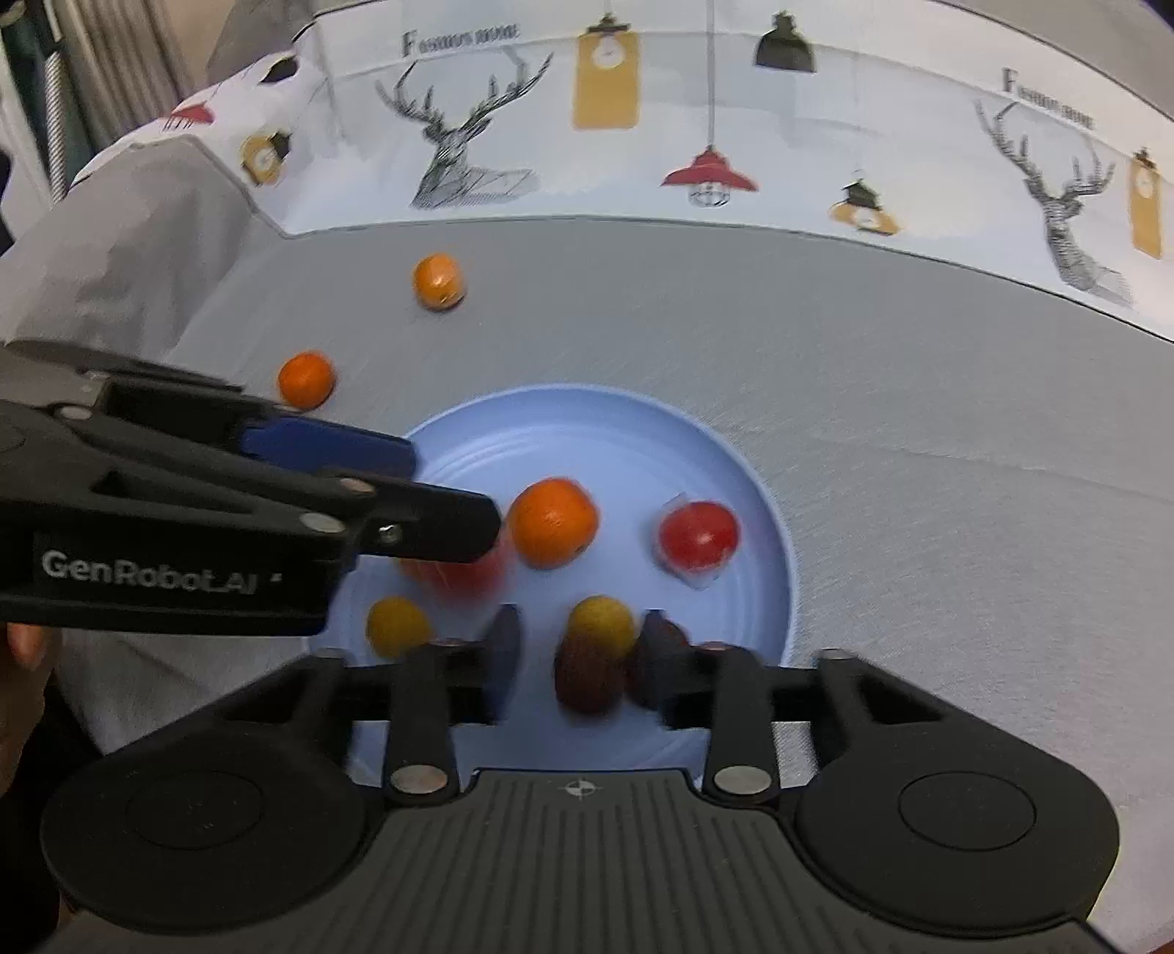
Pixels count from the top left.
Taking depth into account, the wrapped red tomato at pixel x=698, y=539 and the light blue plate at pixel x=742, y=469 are 3.8 cm apart.
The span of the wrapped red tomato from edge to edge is 3.5 cm.
